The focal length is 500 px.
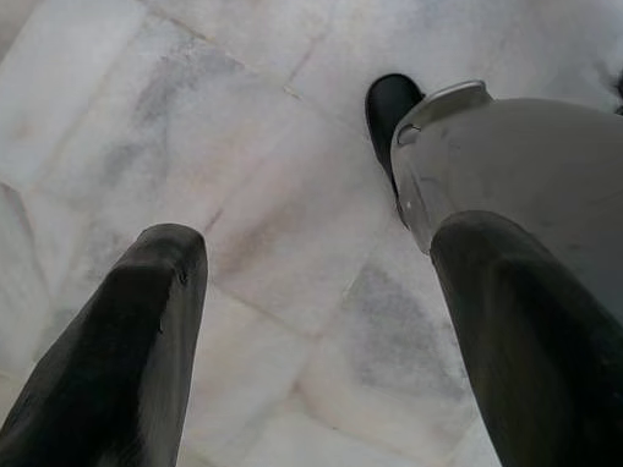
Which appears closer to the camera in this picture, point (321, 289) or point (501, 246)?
point (501, 246)

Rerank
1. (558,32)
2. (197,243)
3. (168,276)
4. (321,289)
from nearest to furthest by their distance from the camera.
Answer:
(168,276) < (197,243) < (558,32) < (321,289)

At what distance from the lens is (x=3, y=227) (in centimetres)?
67.2

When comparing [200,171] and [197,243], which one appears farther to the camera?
[200,171]

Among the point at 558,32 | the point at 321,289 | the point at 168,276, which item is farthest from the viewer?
the point at 321,289

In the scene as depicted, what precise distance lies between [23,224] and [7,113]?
0.152m

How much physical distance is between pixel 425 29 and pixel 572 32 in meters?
0.164

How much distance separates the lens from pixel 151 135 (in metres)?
0.617

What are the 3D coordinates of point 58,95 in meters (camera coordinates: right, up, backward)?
(-0.324, 0.176, -0.610)

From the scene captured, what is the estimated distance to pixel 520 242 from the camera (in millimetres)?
85

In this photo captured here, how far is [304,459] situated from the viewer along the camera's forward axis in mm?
741

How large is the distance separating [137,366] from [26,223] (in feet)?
2.347

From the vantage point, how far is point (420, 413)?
2.318ft

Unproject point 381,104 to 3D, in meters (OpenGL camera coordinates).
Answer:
(0.080, 0.149, -0.573)

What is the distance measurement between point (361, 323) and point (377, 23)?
37.7 centimetres

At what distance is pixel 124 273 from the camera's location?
73 millimetres

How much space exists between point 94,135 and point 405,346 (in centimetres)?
49.4

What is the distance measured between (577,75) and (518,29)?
8.6 centimetres

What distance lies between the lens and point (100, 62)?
59.4cm

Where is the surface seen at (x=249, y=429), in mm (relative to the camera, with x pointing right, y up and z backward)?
(-92, -287, -733)

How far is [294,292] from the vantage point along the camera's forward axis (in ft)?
2.189

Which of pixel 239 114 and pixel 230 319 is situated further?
pixel 230 319

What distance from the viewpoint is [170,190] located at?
2.087 ft
